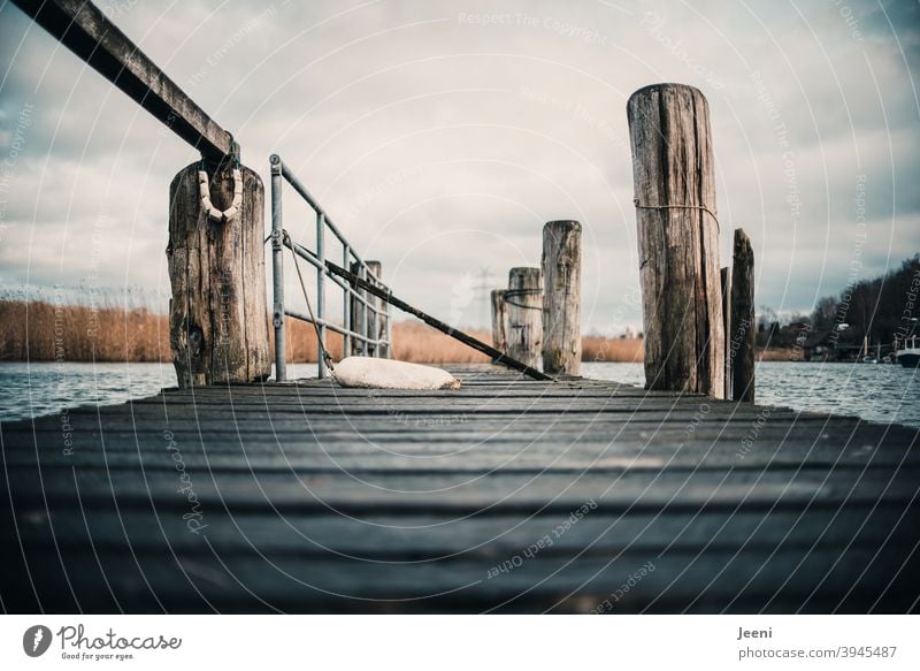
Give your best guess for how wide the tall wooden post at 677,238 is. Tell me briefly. 0.31 m, roughly.
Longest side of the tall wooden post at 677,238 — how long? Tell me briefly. around 1.22 m
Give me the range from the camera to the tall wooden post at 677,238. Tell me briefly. About 2.60 m.
